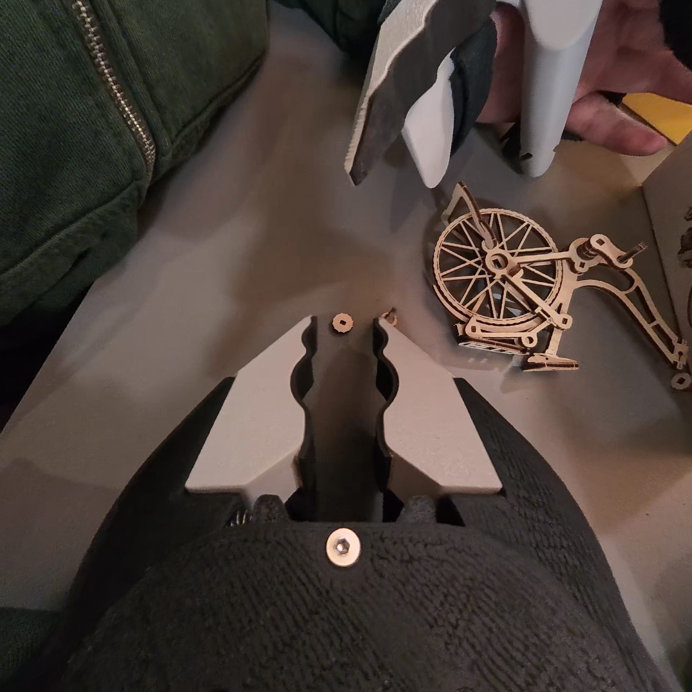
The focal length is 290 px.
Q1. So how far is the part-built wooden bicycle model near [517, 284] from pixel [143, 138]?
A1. Roughly 18.4 cm

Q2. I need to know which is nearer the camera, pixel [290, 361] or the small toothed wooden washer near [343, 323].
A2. Pixel [290, 361]

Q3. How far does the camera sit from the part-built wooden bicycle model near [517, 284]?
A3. Roughly 14.7 cm

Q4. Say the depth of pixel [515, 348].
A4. Roughly 14.1 cm

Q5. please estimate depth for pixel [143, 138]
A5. Roughly 12.5 cm

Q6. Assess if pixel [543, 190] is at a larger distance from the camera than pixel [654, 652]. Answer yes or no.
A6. Yes

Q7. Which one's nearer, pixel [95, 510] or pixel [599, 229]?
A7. Pixel [95, 510]

